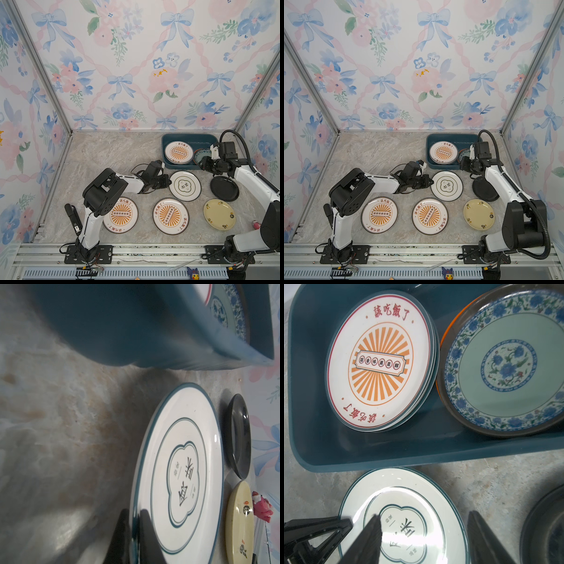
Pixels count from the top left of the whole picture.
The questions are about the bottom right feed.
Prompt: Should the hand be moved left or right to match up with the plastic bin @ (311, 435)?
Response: Left.

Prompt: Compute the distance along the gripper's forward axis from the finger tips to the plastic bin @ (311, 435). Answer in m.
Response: 0.14 m.

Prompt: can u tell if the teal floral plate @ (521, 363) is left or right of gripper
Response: Right.

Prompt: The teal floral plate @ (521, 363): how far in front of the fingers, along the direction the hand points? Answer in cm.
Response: 13 cm.

